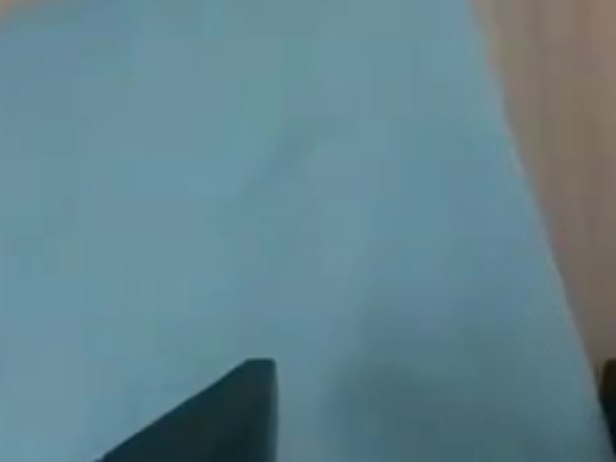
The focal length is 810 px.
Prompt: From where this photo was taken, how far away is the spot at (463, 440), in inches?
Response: 4.3 inches

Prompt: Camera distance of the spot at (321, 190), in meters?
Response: 0.125 meters

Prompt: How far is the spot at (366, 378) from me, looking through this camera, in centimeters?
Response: 11.6 centimeters

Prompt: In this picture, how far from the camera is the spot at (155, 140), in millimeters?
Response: 137 millimeters

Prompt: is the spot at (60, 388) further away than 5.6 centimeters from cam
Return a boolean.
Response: true

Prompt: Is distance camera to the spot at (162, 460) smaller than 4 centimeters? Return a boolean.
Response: false

